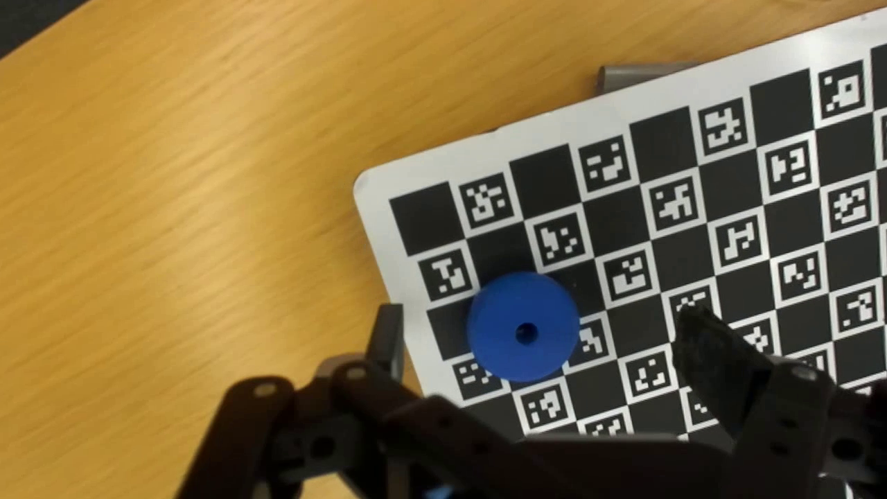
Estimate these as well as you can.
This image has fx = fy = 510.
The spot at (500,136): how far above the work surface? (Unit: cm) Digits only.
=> 2.2
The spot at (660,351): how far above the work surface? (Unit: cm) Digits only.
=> 1.5
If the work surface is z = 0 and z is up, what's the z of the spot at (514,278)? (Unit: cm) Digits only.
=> 2.4
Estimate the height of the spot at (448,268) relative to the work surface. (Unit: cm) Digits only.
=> 1.9
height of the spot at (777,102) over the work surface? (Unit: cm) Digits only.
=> 2.0
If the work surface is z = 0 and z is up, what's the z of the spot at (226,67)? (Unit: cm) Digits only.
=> 0.0
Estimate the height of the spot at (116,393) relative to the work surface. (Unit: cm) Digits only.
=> 0.0
